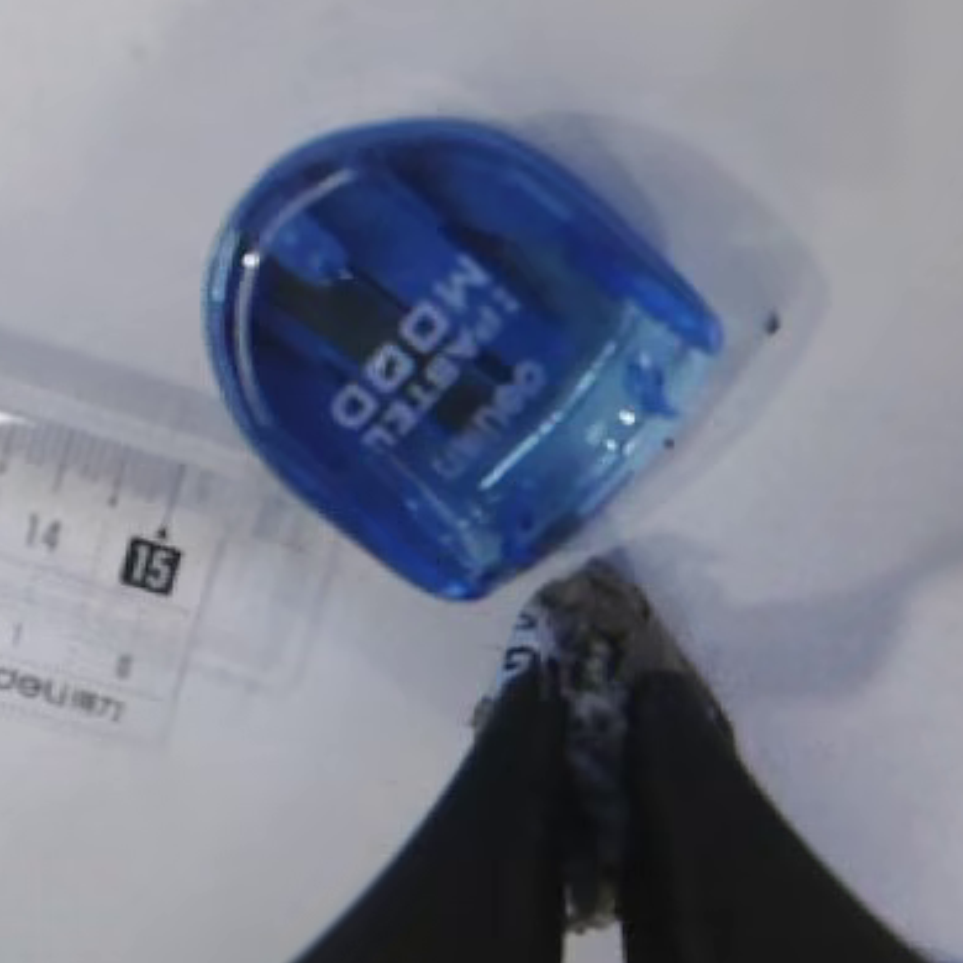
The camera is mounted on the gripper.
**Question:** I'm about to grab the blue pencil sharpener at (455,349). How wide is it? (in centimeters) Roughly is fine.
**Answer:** about 4 cm

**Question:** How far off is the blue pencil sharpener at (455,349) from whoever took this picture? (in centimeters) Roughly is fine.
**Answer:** about 10 cm

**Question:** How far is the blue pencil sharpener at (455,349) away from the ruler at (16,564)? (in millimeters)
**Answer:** about 50 mm

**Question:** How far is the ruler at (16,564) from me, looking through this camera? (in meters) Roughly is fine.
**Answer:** about 0.12 m

